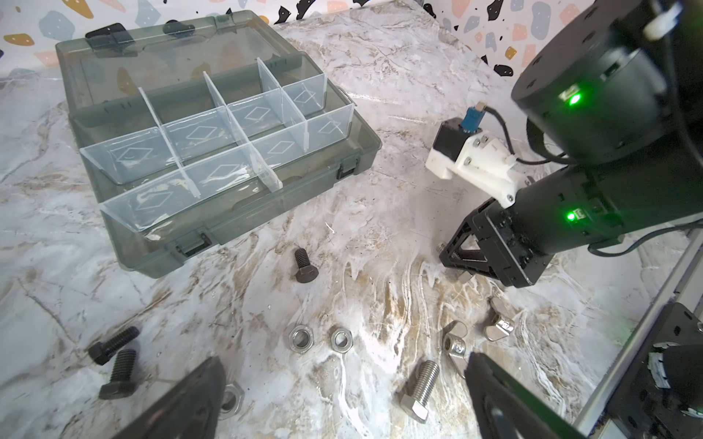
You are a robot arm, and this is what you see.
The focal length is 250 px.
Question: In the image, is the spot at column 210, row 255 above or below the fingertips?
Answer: above

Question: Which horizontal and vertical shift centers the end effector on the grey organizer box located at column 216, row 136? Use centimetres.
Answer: 16.6 to the left; 4.4 up

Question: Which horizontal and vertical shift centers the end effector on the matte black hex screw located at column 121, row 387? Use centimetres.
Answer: 18.3 to the left; 10.9 down

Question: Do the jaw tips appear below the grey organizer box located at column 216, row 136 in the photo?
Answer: yes

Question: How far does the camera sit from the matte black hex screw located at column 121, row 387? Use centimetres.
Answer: 19.9

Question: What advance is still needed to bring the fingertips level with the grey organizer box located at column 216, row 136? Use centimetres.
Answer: 26.6

